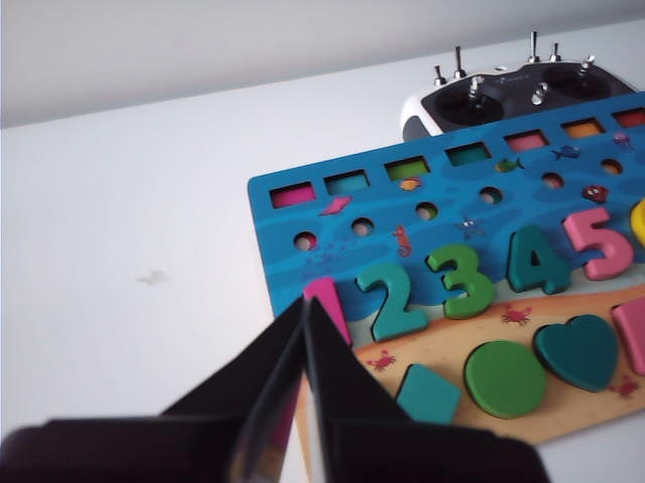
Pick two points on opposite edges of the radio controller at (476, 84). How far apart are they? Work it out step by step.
Real size ≈ 16.0 cm
Edges: (407, 99), (592, 60)
Size in pixels = √((592 - 407)² + (99 - 60)²) = 189 px
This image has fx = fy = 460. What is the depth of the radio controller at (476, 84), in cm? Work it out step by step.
Distance from the camera = focal length × real size / size in pixels = 460 × 16.0 / 189 = 38.9 cm
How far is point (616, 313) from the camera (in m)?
0.243
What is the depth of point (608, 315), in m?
0.245
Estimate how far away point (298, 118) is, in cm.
50.3
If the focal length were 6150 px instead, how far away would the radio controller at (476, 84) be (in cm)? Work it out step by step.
Distance from the camera = focal length × real size / size in pixels = 6150 × 16.0 / 189 = 520.6 cm
